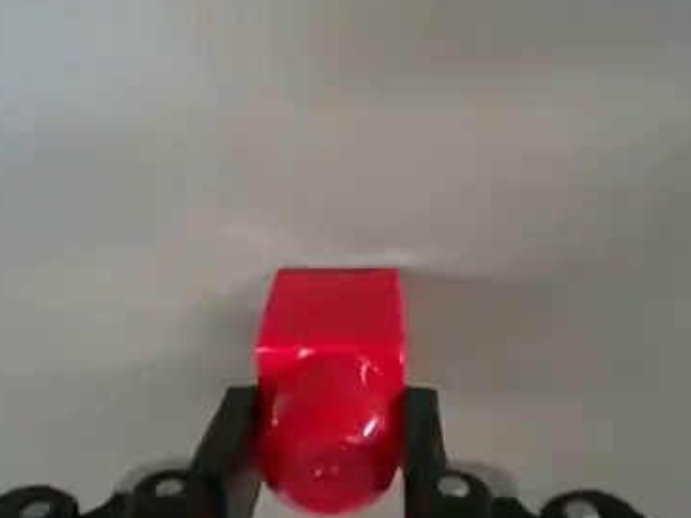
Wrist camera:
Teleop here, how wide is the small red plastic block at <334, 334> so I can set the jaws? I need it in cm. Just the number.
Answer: 2.8
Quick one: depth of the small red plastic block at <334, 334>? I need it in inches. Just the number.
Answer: 5.9
